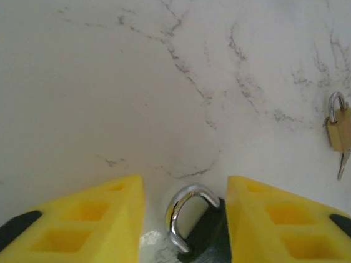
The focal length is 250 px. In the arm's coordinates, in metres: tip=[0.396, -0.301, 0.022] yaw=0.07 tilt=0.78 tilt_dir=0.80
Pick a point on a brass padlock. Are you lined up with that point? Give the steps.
Brass padlock: at (340, 126)
Where the gripper would land if lowered straight down: (171, 182)
Error right in the picture ~ 0.135 m
Error up in the picture ~ 0.018 m
Picture right, in the arm's axes = (cos(yaw), sin(yaw)) = (cos(0.07), sin(0.07)) = (0.998, 0.070)
Picture up, in the arm's axes = (-sin(yaw), cos(yaw)) = (-0.070, 0.998)
Move = error right * picture right + error up * picture up = 0.135 * (0.998, 0.070) + 0.018 * (-0.070, 0.998) = (0.133, 0.027) m
Target = tip + move = (0.396, -0.301) + (0.133, 0.027) = (0.529, -0.274) m
Length of the move = sqrt(0.133**2 + 0.027**2) = 0.136 m
Lined up (within 0.02 m)? 0.136 >= 0.02, so no
